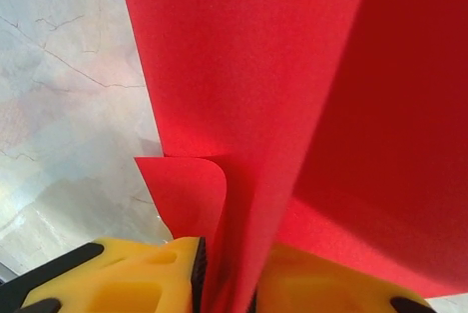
Distance of the red paper seen at (335, 21) from the gripper fingertips? [cm] Reply in plain English. -> Straight-line range from the fingertips to the red paper seen at (335, 21): 5.9 centimetres.
